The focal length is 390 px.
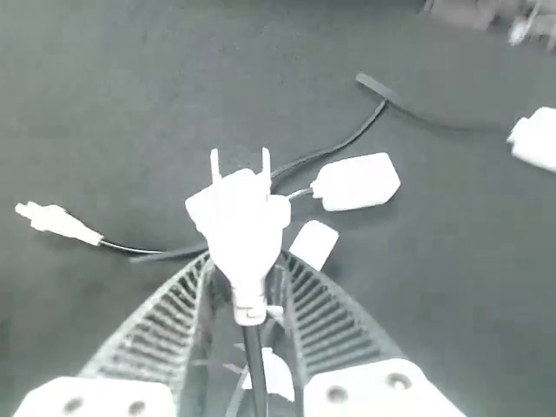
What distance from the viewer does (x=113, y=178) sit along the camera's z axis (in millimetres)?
291

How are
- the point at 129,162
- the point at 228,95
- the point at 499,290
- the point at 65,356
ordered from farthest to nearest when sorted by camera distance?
the point at 228,95
the point at 129,162
the point at 499,290
the point at 65,356

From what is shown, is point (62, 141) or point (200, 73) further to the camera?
point (200, 73)

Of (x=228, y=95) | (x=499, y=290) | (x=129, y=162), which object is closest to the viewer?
(x=499, y=290)

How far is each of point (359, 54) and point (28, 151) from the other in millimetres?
288

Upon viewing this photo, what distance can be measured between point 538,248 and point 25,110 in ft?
1.322

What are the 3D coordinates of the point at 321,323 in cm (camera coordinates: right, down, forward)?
(1.1, 2.9, 9.5)

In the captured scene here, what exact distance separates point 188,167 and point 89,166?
7.2cm

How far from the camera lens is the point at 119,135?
0.310 m

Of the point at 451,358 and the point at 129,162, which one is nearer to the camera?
the point at 451,358

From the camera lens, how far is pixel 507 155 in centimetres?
31.6

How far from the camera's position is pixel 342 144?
1.028ft

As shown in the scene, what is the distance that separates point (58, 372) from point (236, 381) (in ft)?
0.346

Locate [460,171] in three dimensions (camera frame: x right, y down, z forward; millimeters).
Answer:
(146, -25, 309)

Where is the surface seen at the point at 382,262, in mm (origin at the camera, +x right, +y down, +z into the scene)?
(75, 41, 272)

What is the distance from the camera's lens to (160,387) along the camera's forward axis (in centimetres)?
7.6

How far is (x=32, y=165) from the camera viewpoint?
0.966 feet

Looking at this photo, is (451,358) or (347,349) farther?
(451,358)

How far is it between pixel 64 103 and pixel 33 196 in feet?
0.281

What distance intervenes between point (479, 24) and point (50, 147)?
0.398 m

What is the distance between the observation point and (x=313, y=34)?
1.217 ft

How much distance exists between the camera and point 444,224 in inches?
11.32

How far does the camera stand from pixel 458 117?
33.3 cm
